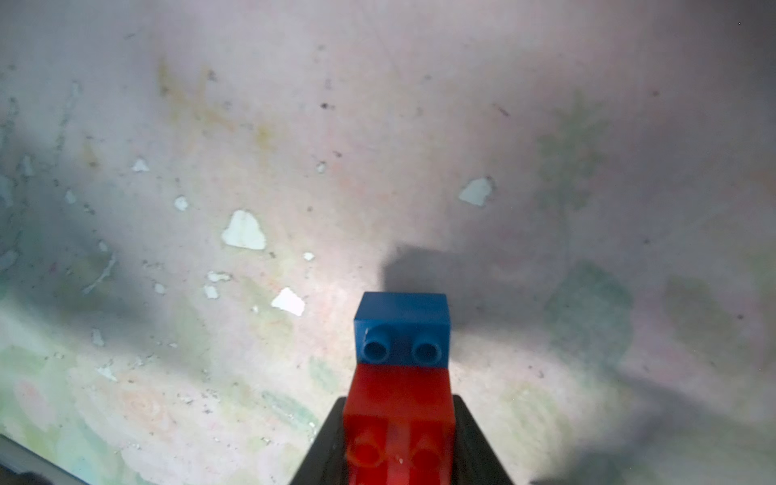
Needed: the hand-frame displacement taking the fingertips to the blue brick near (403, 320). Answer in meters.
0.004 metres right / 0.027 metres up / 0.009 metres forward
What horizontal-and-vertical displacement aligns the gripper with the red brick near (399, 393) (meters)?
0.002 metres right / 0.013 metres up
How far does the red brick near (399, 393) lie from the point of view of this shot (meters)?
0.085 metres
